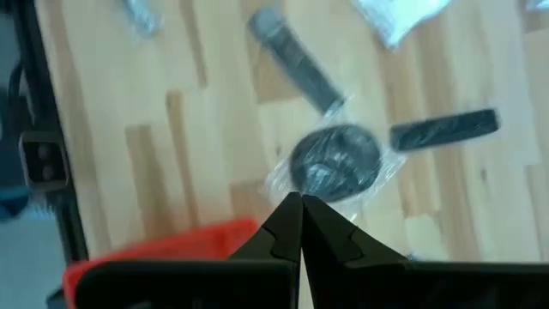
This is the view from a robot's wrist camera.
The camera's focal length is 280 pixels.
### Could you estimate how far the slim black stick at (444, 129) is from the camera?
303 mm

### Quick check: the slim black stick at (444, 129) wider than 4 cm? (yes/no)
no

